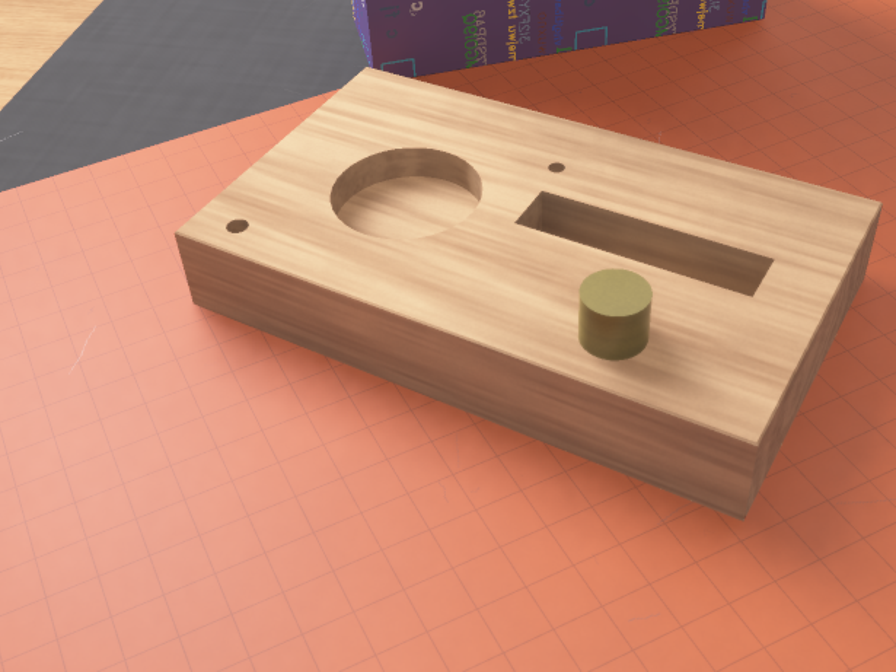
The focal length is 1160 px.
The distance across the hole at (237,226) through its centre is 0.6 centimeters.
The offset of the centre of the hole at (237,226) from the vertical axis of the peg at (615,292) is 10.8 centimeters.
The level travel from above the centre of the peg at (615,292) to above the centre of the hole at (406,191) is 8.0 centimeters.
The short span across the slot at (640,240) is 1.6 centimeters.
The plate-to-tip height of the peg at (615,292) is 1.4 centimeters.
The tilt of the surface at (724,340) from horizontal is 0 degrees.
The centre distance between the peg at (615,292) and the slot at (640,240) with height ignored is 3.7 centimeters.
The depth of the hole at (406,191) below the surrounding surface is 1.0 centimeters.
